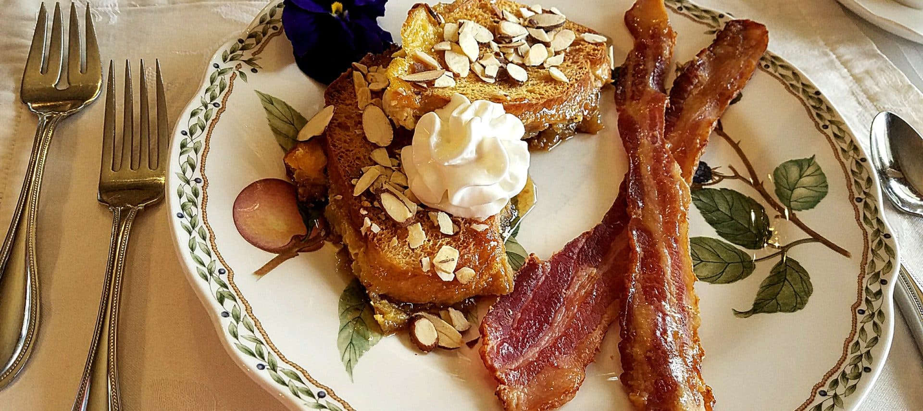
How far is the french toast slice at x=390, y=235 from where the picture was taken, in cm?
Its depth is about 29.5 centimetres.
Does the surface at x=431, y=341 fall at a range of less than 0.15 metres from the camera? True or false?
False.
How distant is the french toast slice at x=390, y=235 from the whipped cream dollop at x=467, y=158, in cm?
Around 3.9 centimetres, point to point.
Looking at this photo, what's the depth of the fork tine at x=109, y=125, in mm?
The fork tine at x=109, y=125 sits about 323 millimetres away.
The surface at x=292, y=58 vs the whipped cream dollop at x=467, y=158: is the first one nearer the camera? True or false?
False.
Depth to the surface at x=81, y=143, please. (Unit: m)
Maybe 0.332 metres.
